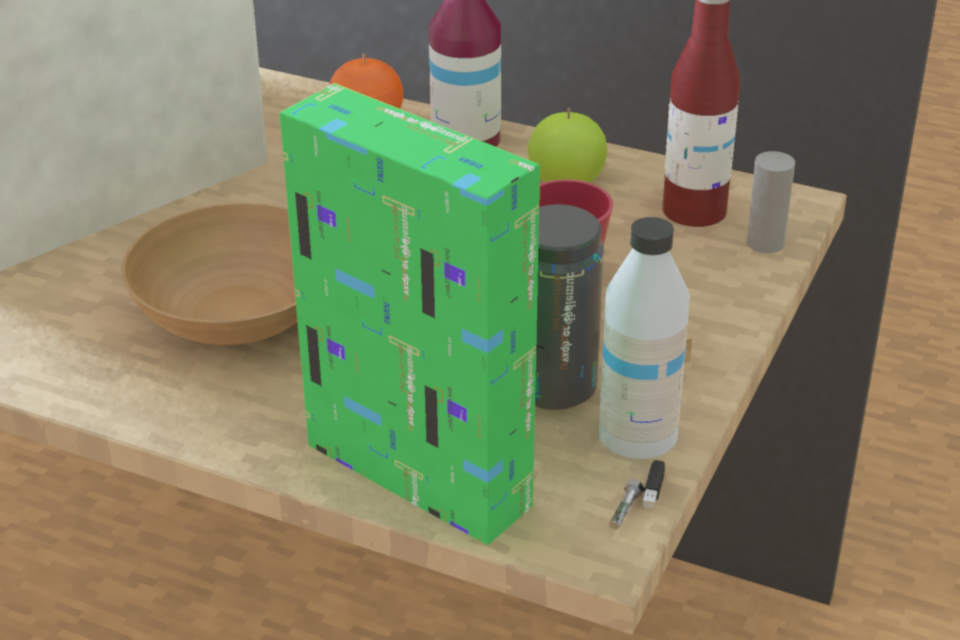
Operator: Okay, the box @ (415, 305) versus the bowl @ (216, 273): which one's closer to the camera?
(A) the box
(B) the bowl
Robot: (A)
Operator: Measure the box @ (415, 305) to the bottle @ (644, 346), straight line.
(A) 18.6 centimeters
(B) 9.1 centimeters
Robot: (A)
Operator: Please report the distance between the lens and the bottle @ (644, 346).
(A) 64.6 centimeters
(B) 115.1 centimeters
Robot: (B)
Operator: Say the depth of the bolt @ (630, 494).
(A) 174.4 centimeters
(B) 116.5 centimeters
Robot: (B)
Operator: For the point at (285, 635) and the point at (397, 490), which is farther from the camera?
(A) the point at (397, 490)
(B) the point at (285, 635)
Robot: (B)
